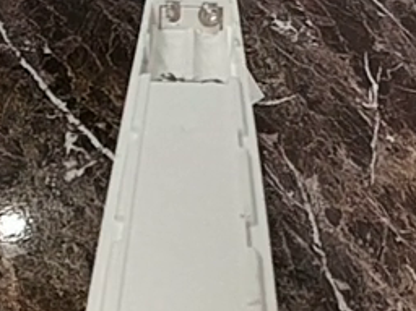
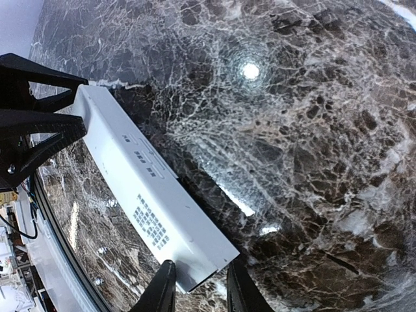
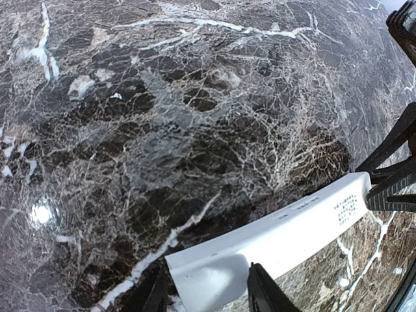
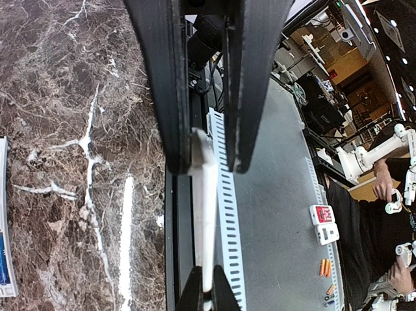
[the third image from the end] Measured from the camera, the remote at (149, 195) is 9.9 centimetres away.
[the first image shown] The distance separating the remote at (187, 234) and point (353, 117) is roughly 44.2 centimetres.
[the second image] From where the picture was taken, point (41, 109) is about 15.0 centimetres away.
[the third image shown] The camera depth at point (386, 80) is 22.0 centimetres.
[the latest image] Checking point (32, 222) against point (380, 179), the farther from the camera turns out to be point (380, 179).
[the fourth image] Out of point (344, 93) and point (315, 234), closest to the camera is point (315, 234).
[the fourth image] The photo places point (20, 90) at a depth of 20.6 centimetres.
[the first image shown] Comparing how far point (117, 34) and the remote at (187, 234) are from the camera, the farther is point (117, 34).
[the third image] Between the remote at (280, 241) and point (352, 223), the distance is 6.4 centimetres.
